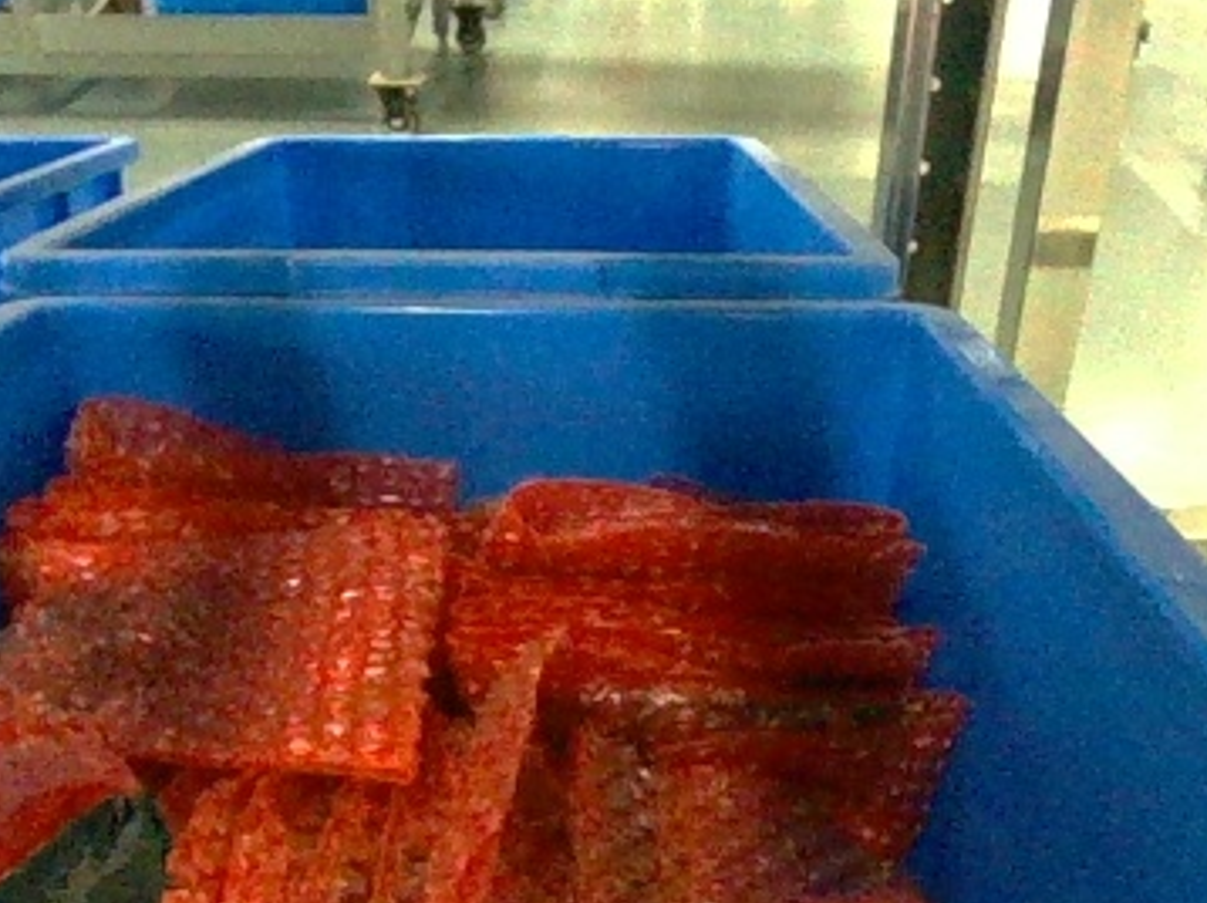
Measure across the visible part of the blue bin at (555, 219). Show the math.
Physical size: about 34.9 cm
Edge pixels: (82, 219), (847, 219)
Size in pixels = 847 - 82 = 765 px
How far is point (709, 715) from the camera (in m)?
0.402
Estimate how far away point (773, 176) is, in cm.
76.2
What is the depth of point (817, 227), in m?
0.617
